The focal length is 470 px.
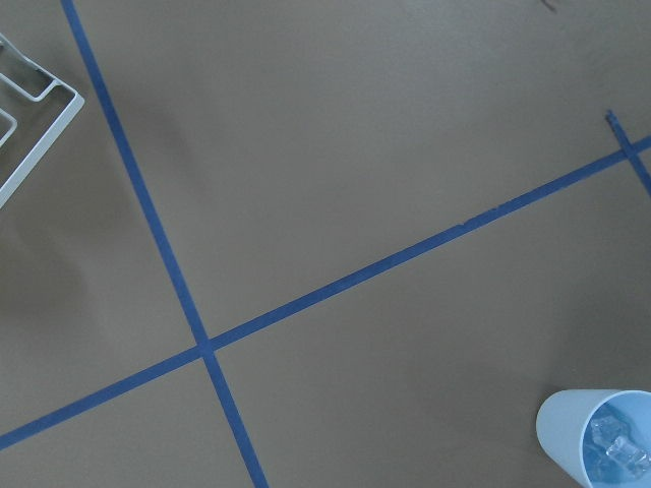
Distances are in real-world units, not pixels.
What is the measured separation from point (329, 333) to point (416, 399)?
8.6 cm

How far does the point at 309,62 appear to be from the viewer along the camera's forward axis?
1.390ft

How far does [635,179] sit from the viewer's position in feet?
1.352

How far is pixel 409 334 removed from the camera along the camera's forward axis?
0.385m

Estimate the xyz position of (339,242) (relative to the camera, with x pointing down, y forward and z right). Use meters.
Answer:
(-0.004, 0.396, 0.011)

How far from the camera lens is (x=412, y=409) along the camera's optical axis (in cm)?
37.5

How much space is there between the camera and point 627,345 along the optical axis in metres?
0.388

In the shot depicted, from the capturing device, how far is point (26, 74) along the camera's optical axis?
408 mm

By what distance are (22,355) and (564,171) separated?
475 mm

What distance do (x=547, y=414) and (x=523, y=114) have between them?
253 mm

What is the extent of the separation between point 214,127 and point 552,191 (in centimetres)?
29.8

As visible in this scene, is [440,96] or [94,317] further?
[440,96]

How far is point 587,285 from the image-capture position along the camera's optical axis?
0.395m

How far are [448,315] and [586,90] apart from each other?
24.2cm

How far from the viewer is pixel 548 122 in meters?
0.419

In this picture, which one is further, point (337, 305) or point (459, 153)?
point (459, 153)

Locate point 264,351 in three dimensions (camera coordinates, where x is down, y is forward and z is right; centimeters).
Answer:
(8.4, 38.0, -4.9)

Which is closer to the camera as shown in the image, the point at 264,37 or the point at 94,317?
the point at 94,317

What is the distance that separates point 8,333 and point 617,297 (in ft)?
1.636

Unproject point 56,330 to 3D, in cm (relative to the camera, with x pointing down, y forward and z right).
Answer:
(6.7, 37.8, -21.6)

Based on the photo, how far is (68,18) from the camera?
16.71 inches
